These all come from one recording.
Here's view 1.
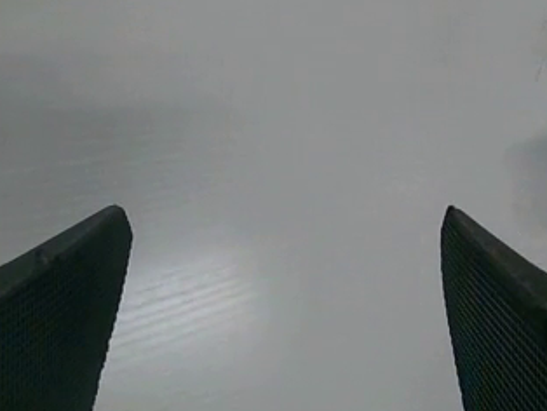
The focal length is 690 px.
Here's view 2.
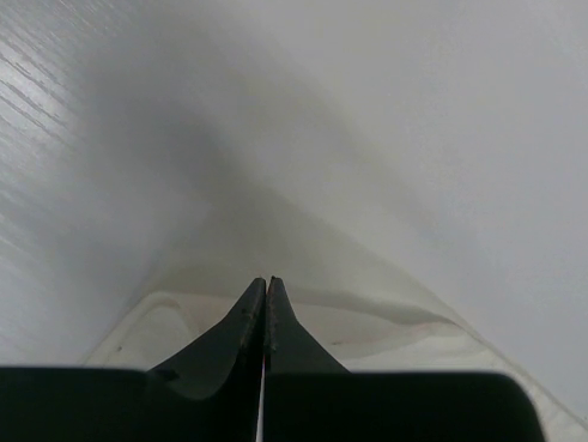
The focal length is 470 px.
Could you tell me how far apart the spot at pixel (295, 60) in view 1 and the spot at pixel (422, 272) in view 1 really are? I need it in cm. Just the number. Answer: 17.2
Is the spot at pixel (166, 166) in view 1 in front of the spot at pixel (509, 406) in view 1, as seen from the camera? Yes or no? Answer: no
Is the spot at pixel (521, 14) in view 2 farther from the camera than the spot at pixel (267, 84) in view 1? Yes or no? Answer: no
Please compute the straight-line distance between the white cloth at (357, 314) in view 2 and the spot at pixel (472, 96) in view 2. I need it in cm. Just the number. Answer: 10.8
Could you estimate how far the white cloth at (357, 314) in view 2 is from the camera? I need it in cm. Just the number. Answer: 21.0
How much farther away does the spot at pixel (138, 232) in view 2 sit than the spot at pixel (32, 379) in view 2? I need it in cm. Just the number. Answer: 13.5
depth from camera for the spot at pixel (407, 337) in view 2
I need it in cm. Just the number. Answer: 22.3
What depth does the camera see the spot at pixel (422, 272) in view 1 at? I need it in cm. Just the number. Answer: 43.3
